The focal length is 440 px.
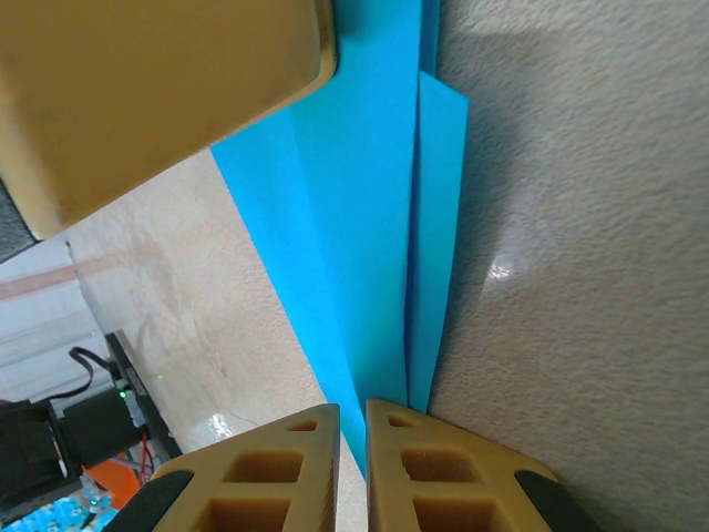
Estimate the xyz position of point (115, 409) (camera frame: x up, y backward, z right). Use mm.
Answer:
(-139, -411, -224)

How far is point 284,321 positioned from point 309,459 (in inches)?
2.21

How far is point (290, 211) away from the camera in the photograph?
9.3 cm

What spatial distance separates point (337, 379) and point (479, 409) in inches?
1.55

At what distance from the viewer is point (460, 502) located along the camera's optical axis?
0.06m

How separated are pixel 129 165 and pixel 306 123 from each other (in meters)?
0.04

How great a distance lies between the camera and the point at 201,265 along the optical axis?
0.534 feet

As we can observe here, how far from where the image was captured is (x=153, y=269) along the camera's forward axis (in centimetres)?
23.0

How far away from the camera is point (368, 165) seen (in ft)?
0.23

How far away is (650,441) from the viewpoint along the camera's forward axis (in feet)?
0.17

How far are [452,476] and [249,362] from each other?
97 mm

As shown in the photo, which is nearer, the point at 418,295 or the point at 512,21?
the point at 512,21

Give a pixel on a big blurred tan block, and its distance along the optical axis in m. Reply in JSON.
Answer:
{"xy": [144, 100], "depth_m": 0.045}

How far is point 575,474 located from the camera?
0.06 metres

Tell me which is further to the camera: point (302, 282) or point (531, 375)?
point (302, 282)

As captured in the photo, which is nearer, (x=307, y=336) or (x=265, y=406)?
(x=307, y=336)

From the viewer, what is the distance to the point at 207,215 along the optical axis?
14.1cm

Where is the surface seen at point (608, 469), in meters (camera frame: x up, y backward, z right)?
(-0.027, -0.056, 0.033)
